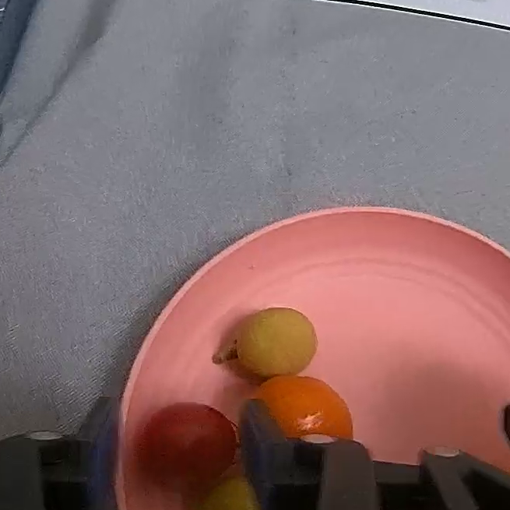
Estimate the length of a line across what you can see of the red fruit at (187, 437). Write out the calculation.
Physical size ~ 2.9 cm
Endpoints: (187, 402), (187, 487)
Size in pixels = 487 - 402 = 85 px
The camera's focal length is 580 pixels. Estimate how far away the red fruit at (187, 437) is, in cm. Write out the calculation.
Distance = focal length * physical size / size in pixels = 580 * 2.9 / 85 = 19.8 cm
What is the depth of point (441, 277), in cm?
23.2
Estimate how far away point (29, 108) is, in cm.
28.9
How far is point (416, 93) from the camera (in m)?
0.307
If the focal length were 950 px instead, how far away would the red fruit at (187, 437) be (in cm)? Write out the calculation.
Distance = focal length * physical size / size in pixels = 950 * 2.9 / 85 = 32.4 cm
